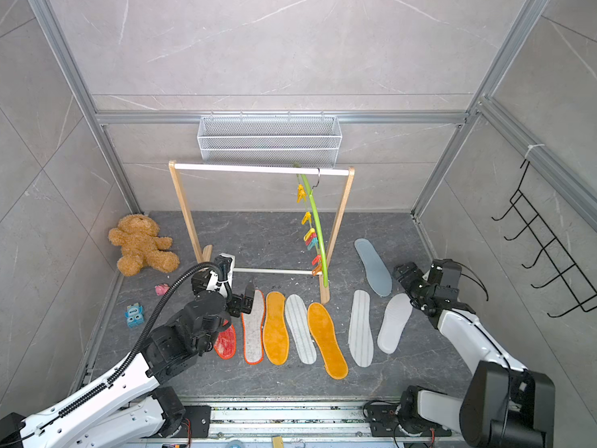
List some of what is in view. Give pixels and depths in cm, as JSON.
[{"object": "brown teddy bear", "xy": [138, 237], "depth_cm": 103.5}, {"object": "white wire mesh basket", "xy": [300, 146], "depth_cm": 95.5}]
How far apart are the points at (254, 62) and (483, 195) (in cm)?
81.0
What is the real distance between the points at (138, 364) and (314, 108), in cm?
85.1
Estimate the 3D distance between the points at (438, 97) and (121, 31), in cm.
93.4
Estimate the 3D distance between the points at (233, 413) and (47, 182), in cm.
77.5
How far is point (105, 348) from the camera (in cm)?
87.8
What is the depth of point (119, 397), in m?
0.453
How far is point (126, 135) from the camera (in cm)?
100.2
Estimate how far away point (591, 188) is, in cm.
61.0
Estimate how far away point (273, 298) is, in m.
0.975
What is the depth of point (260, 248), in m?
1.115
